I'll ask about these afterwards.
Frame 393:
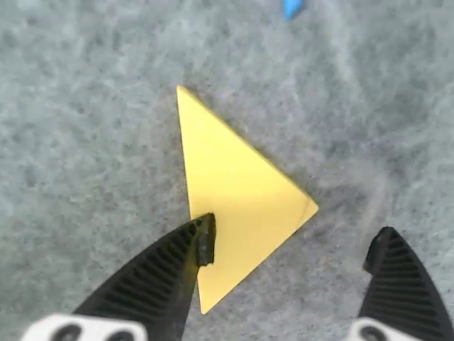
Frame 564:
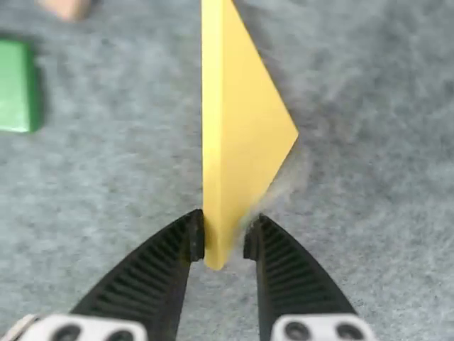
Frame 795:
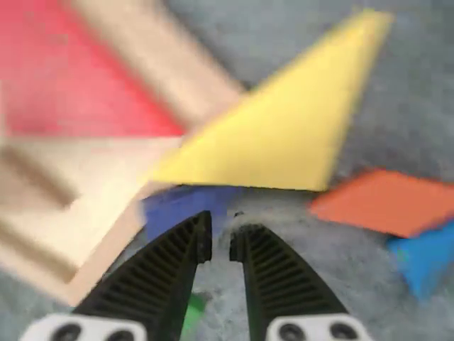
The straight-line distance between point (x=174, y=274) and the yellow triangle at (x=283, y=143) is 65 mm.
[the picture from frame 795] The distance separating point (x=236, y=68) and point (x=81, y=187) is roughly 86 mm.
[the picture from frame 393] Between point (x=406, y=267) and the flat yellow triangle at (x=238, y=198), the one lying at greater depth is the flat yellow triangle at (x=238, y=198).
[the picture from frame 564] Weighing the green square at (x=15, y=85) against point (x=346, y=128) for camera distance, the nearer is the green square at (x=15, y=85).
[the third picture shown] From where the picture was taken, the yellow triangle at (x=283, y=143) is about 128 mm away.
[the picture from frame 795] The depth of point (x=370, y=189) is 134 mm.
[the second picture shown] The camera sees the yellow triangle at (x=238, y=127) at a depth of 120 mm.
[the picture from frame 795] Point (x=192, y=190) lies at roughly 140 mm from the camera.
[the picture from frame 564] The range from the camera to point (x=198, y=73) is 138 mm.
